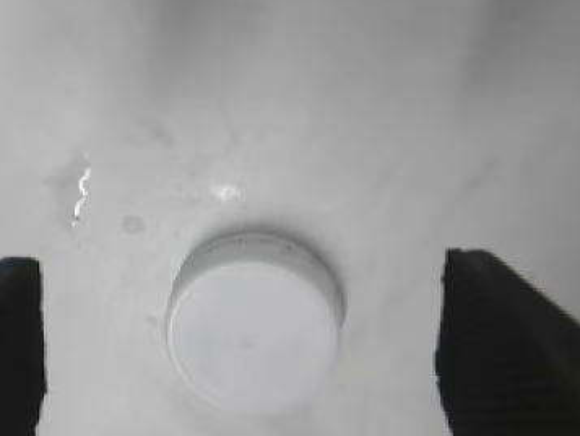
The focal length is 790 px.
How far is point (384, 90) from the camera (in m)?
0.159
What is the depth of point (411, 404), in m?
0.185
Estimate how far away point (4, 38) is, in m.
0.165
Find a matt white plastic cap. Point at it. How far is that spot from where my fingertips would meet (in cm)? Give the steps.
Where the fingertips would meet: pixel (243, 313), depth ≈ 12.1 cm
Matt white plastic cap: pixel (255, 309), depth ≈ 17.6 cm
Forward = object depth - fingertip depth = 17.6 - 12.1 = 5.5 cm
Right of the fingertips ≈ 0.2 cm
Down from the fingertips ≈ 1.1 cm
Distance = √(forward² + right² + down²) = √(5.5² + 0.2² + 1.1²) = 5.6 cm
